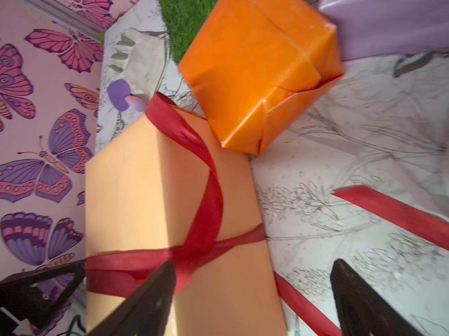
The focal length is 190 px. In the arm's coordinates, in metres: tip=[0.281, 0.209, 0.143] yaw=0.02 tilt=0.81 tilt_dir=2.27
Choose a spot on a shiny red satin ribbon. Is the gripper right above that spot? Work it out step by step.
Shiny red satin ribbon: pixel (405, 216)
Spot straight below the gripper: (320, 230)
Error right in the picture ≈ 0.073 m
Error up in the picture ≈ 0.020 m
Picture right, in the arm's axes = (cos(yaw), sin(yaw)) = (cos(0.02), sin(0.02)) = (1.000, 0.020)
Picture up, in the arm's axes = (-sin(yaw), cos(yaw)) = (-0.020, 1.000)
Move = error right × picture right + error up × picture up = 0.073 × (1.000, 0.020) + 0.020 × (-0.020, 1.000) = (0.073, 0.021) m
New position = tip + move = (0.281, 0.209) + (0.073, 0.021) = (0.354, 0.230) m
Length of the move = √(0.073² + 0.021²) = 0.076 m
Lined up (within 0.02 m)? 0.076 ≥ 0.02, so no
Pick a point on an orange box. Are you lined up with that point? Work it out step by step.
Orange box: pixel (259, 65)
Spot straight below the gripper: (320, 230)
Error right in the picture ≈ -0.029 m
Error up in the picture ≈ 0.145 m
Picture right, in the arm's axes = (cos(yaw), sin(yaw)) = (cos(0.02), sin(0.02)) = (1.000, 0.020)
Picture up, in the arm's axes = (-sin(yaw), cos(yaw)) = (-0.020, 1.000)
Move = error right × picture right + error up × picture up = -0.029 × (1.000, 0.020) + 0.145 × (-0.020, 1.000) = (-0.032, 0.144) m
New position = tip + move = (0.281, 0.209) + (-0.032, 0.144) = (0.249, 0.353) m
Length of the move = √((-0.032)² + 0.144²) = 0.148 m
Lined up (within 0.02 m)? 0.148 ≥ 0.02, so no
